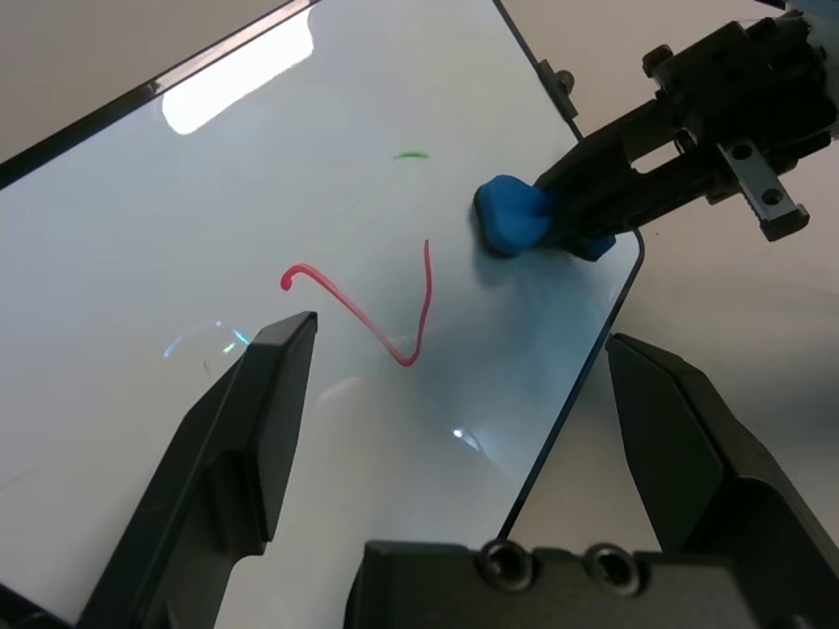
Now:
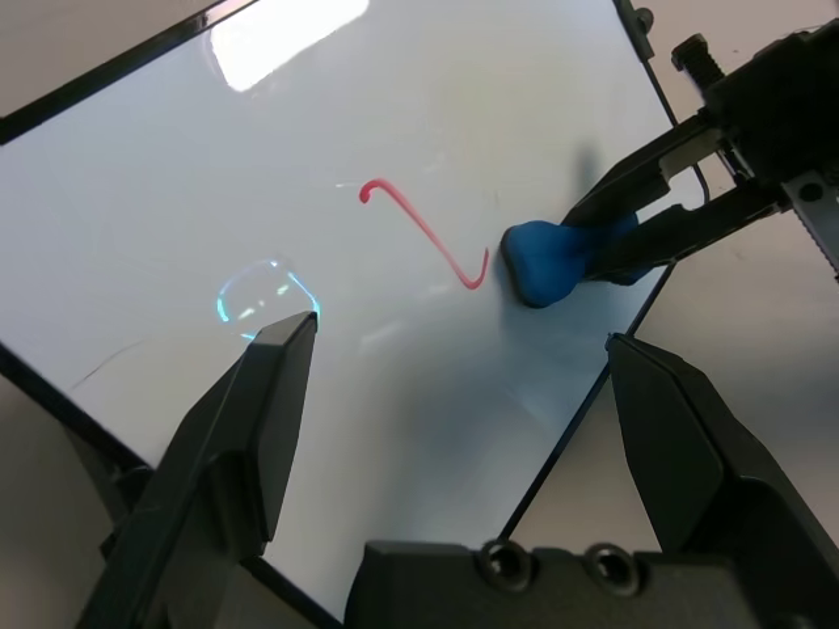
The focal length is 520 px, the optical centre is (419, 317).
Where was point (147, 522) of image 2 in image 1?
on the gripper
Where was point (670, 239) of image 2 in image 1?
moved
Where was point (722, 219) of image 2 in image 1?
moved
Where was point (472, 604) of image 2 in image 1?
on the gripper
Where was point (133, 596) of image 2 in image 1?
on the gripper
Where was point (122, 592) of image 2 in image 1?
on the gripper
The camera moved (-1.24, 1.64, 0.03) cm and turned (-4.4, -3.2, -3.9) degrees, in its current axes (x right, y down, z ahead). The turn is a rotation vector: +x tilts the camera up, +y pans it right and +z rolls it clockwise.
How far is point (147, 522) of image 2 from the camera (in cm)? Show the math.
Same point in image 1: it moves with the camera, so can't triangulate
Depth by eye: about 6.6 cm
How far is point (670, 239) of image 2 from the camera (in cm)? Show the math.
Same point in image 1: it moved, so can't triangulate
Depth by eye: about 20.3 cm
